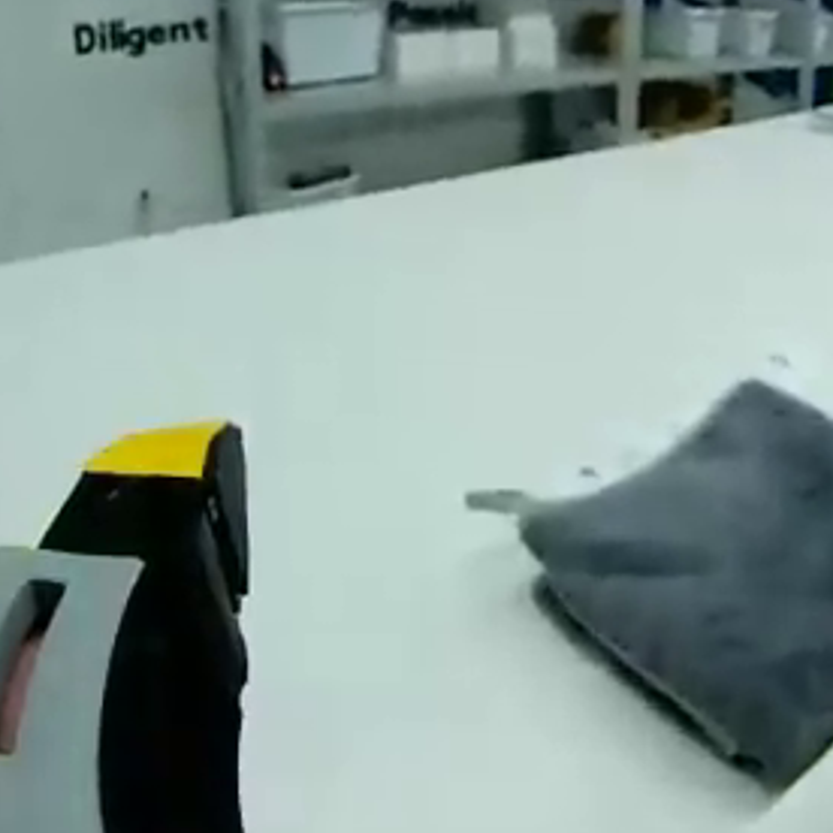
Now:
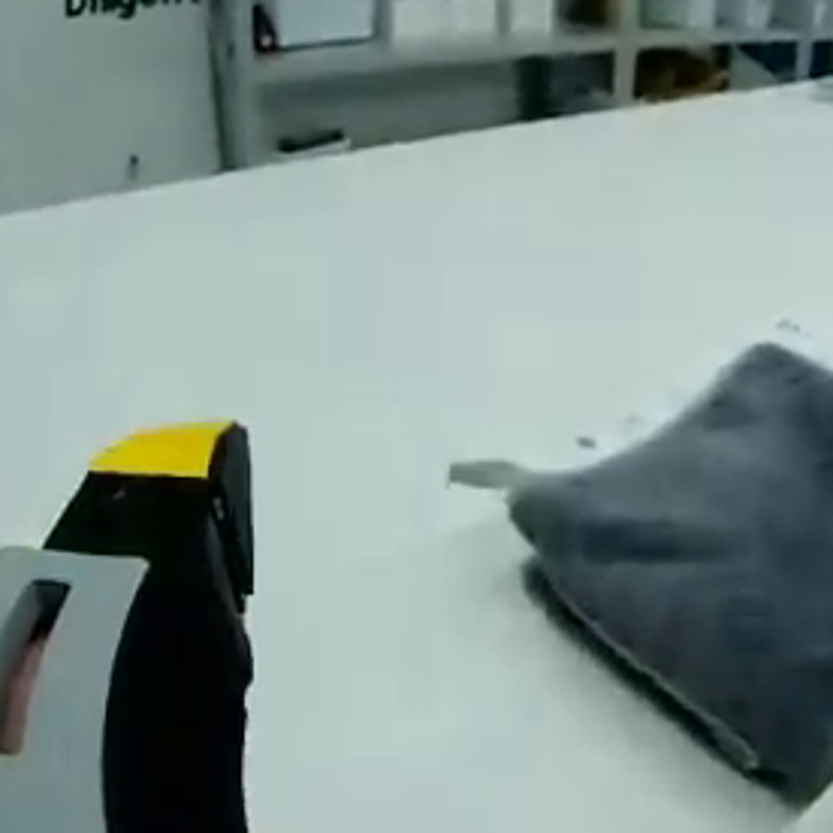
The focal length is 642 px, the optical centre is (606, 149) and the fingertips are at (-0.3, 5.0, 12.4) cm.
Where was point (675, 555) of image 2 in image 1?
[664, 570]
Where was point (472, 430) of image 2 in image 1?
[481, 462]
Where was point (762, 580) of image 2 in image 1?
[740, 593]
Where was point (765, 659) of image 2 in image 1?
[742, 661]
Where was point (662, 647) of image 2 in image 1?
[653, 651]
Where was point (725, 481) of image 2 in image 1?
[711, 506]
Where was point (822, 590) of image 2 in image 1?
[793, 600]
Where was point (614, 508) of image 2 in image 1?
[610, 530]
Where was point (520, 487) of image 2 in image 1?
[529, 512]
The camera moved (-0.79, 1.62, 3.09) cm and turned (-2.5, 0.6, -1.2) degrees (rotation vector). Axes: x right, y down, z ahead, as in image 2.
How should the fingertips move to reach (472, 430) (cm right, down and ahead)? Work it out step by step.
Same point in image 1: (481, 462)
Lens distortion: too large to triangulate
Depth by eye ≈ 33.3 cm
Right of the camera ≈ -7.6 cm
Down from the camera ≈ 15.9 cm
Offset = (right, down, depth) - fingertips = (-7.6, 15.9, 33.3) - (-0.3, 5.0, 12.4) = (-7.3, 10.9, 20.9) cm
If I closed now, would that point be between the fingertips? no
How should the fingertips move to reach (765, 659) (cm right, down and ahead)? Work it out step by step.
Same point in image 1: (742, 661)
Lens distortion: too large to triangulate
Depth by eye ≈ 16.5 cm
Right of the camera ≈ 5.5 cm
Down from the camera ≈ 17.7 cm
Offset = (right, down, depth) - fingertips = (5.5, 17.7, 16.5) - (-0.3, 5.0, 12.4) = (5.8, 12.7, 4.1) cm
If I closed now, would that point be between the fingertips? no
